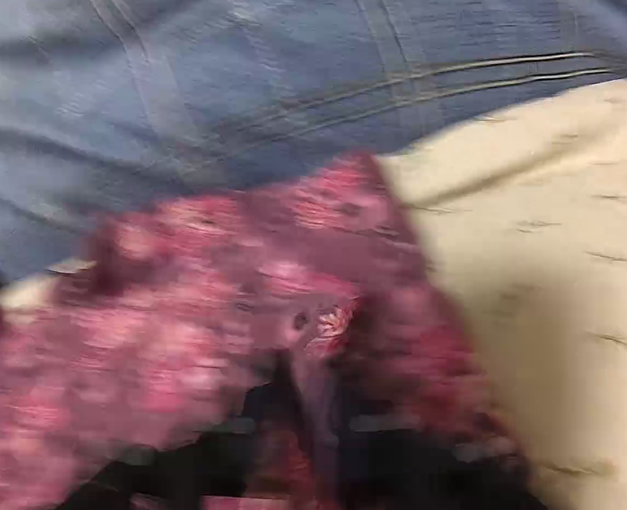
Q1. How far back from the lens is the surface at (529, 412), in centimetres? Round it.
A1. 10 centimetres, roughly.

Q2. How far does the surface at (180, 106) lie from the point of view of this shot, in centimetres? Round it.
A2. About 20 centimetres from the camera.

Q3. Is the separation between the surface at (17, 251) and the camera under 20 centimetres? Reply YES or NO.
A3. NO

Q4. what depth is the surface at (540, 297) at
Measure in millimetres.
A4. Estimated at 124 millimetres.

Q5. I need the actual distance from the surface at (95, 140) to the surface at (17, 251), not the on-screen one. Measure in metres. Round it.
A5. Around 0.18 metres.

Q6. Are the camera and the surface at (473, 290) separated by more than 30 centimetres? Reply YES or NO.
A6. NO

